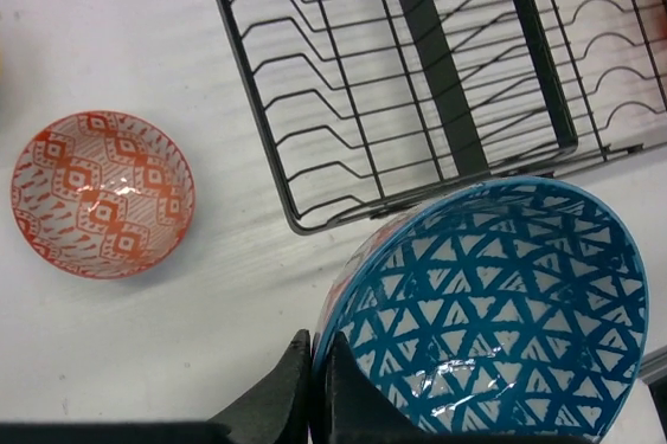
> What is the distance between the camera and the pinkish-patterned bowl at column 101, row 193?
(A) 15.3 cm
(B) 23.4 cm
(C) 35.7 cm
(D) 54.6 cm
C
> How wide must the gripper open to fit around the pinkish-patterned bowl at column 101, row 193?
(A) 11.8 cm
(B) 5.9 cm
A
